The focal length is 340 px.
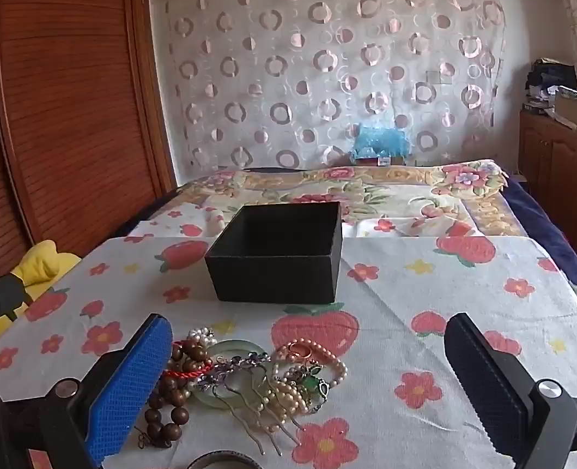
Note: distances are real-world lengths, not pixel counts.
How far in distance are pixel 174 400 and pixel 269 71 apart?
2155 millimetres

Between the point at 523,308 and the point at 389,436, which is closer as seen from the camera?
the point at 389,436

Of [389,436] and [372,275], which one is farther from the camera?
[372,275]

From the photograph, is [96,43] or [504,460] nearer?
[504,460]

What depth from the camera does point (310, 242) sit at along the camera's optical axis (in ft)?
1.384

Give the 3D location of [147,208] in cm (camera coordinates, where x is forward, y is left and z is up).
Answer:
(133.3, 59.6, 10.8)

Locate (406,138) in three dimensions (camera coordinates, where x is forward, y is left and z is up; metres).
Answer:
(1.970, -0.739, 0.603)

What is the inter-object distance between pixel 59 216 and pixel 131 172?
1.416 feet

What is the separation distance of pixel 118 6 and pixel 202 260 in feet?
4.265

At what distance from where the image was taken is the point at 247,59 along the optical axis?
6.573ft

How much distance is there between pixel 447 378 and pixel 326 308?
0.138m

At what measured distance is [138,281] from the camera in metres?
0.414

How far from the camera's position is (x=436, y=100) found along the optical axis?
1.861 meters

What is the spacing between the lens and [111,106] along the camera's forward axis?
1.123m

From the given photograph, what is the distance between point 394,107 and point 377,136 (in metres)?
0.227

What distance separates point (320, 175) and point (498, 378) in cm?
148.1

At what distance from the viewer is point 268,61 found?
198.5cm

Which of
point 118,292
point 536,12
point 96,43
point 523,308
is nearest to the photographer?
point 523,308

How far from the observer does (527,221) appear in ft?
2.990

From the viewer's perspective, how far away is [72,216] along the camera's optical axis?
3.162ft

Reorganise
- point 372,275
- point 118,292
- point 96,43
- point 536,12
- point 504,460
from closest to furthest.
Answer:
point 504,460
point 372,275
point 118,292
point 96,43
point 536,12

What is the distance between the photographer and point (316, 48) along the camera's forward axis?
6.195 feet

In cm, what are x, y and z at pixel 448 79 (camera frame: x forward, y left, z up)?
(177.2, -99.1, 97.2)
